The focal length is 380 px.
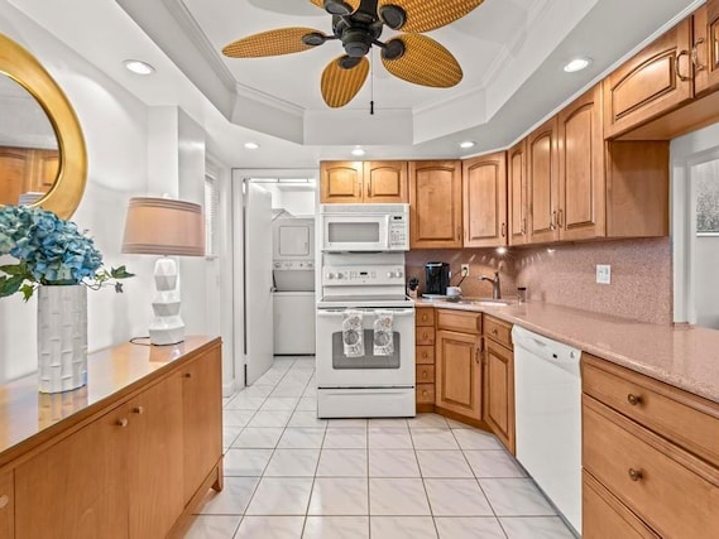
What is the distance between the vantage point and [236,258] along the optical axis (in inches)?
142

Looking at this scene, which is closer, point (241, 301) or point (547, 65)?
point (547, 65)

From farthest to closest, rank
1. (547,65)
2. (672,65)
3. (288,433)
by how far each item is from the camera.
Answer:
(288,433), (547,65), (672,65)

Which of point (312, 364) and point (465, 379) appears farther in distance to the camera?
point (312, 364)

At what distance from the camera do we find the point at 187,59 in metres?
1.91

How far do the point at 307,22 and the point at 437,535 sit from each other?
8.17ft

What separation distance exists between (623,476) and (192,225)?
2.03 metres

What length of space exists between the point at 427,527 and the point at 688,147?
213 centimetres

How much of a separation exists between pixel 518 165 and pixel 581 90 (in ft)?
2.78

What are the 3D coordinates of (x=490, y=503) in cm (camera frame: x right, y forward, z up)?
(66, 191, -118)

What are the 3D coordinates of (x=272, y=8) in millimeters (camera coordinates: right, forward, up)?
(-403, 1763, 1209)

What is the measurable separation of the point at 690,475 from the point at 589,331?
2.57ft

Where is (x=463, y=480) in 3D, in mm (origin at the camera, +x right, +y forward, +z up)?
(575, 2108, -1171)

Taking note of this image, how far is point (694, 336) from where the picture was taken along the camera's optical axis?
1558 mm

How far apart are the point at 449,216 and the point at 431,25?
2.05 metres

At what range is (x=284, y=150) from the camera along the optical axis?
310 cm

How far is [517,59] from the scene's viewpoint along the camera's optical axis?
80.0 inches

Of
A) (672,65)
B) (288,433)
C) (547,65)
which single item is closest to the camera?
(672,65)

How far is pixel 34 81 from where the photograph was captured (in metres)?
1.44

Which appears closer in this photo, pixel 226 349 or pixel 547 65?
pixel 547 65

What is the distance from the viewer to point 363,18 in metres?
1.33

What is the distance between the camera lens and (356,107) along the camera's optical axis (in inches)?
114

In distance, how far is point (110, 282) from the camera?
6.24 feet
